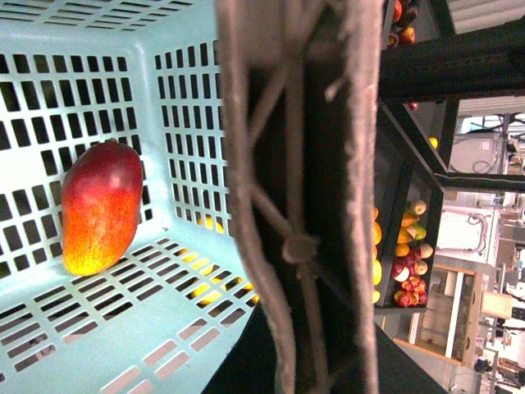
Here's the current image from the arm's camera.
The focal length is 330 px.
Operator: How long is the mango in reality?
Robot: I make the mango about 109 millimetres.
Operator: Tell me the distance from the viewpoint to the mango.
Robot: Its depth is about 251 millimetres.
